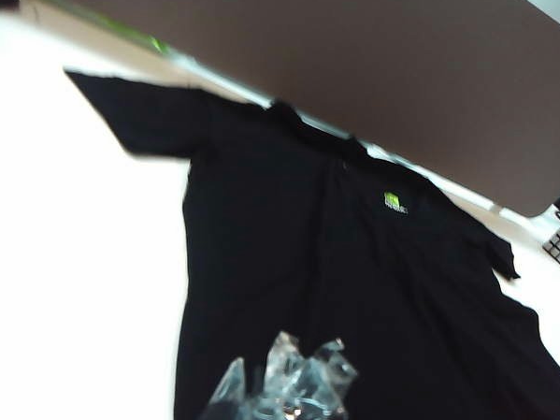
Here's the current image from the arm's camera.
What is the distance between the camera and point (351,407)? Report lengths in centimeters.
Its depth is about 29.7 cm.

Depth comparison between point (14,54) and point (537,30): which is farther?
Point (537,30) is deeper.

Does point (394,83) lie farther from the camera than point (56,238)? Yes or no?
Yes.

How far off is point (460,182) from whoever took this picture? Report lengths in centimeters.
It's 88.3 cm away.

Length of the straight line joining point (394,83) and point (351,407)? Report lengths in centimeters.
58.1 cm or so.

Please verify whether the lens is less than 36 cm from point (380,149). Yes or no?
No.

